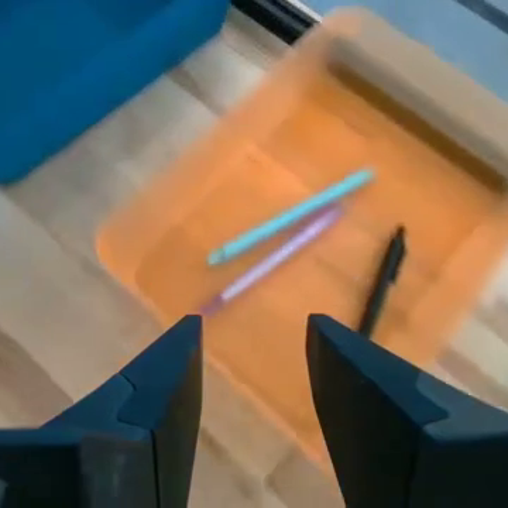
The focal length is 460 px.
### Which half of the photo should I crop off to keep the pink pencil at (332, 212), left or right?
Left.

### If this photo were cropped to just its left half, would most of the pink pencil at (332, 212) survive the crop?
No.

